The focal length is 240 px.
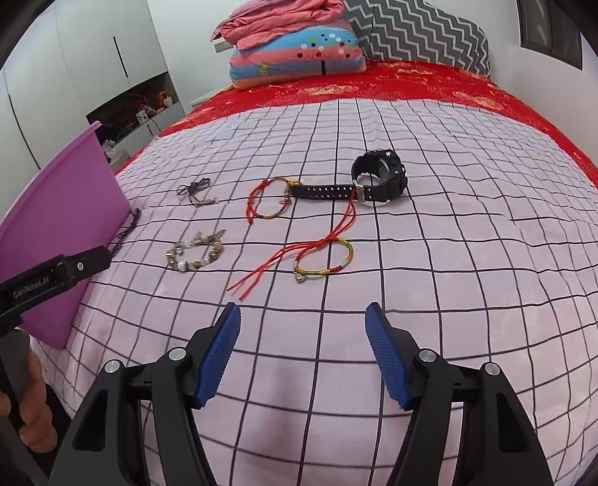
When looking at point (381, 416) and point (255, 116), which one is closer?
point (381, 416)

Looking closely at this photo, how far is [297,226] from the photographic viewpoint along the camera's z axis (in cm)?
25.6

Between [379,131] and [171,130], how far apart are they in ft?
2.549

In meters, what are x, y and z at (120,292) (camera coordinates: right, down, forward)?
(-0.227, 0.059, 0.233)

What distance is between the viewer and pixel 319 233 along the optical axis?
0.794ft

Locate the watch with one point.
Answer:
(381,177)

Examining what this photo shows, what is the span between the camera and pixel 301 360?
15.7 cm

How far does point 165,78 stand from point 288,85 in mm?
1770

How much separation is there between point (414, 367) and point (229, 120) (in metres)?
0.703

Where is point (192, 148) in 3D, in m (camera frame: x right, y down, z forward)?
(-0.252, -0.227, 0.494)

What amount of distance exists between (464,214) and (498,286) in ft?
0.319

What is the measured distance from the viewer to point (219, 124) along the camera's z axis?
0.599 metres

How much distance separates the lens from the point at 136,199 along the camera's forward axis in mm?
384

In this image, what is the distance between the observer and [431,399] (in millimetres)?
50

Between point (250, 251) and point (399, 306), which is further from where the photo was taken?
point (250, 251)

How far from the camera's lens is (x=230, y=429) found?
12.7 cm

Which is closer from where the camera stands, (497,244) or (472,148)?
(497,244)

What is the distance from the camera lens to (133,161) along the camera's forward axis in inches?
24.28
